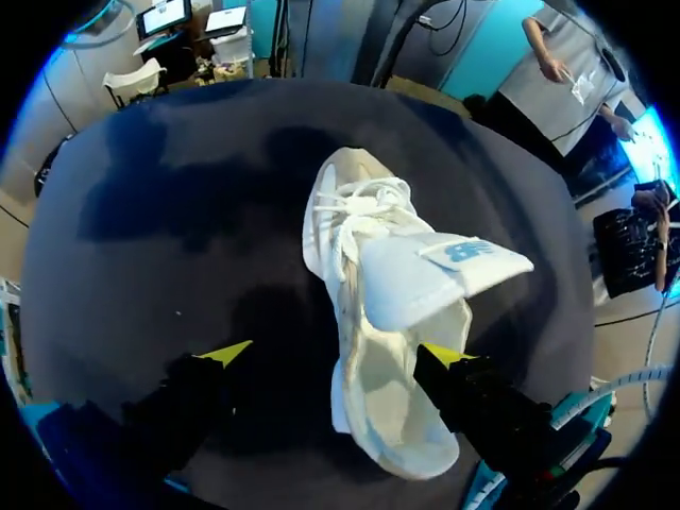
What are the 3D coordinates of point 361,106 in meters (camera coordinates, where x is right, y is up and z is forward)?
(0.038, 0.247, 0.299)

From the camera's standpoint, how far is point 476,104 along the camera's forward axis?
5.210 feet

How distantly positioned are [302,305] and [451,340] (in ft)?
0.452

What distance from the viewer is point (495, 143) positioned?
355 mm

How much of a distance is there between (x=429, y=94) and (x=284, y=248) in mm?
2329

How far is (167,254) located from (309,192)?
0.582ft

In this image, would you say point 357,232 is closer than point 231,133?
Yes

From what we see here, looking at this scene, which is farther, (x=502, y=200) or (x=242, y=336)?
(x=502, y=200)

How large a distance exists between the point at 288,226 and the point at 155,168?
0.224 m

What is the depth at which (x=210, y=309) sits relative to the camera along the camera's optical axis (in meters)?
0.194

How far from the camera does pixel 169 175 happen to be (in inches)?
8.59

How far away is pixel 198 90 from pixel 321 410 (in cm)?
52.6

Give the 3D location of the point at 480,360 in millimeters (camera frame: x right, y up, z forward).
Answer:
(57, -40, 70)

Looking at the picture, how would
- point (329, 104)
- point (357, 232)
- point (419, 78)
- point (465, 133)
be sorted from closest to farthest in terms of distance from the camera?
point (357, 232), point (329, 104), point (465, 133), point (419, 78)

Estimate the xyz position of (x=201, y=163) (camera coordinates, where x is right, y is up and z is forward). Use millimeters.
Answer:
(-174, 125, 230)

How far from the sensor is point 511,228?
0.290m

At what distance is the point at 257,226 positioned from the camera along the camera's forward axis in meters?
0.222

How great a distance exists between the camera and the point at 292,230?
227mm

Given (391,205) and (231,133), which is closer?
(391,205)

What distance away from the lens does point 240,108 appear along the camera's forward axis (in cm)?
26.2

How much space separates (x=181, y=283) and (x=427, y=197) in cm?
31.0

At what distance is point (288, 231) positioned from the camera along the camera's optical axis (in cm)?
22.6

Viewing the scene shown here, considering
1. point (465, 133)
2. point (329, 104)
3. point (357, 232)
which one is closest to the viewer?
point (357, 232)
